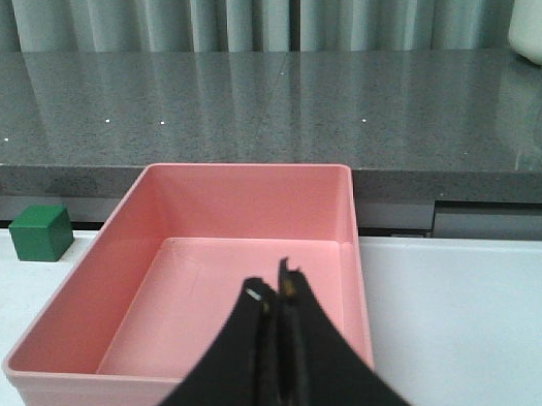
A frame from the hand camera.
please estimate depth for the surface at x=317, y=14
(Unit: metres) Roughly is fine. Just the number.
1.13
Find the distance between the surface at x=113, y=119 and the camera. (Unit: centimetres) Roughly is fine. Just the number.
78
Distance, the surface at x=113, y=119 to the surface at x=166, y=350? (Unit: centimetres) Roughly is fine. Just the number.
43
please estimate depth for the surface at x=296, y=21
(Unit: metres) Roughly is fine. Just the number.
1.15
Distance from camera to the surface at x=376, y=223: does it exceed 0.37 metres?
Yes.
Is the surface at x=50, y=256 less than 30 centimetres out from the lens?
No.
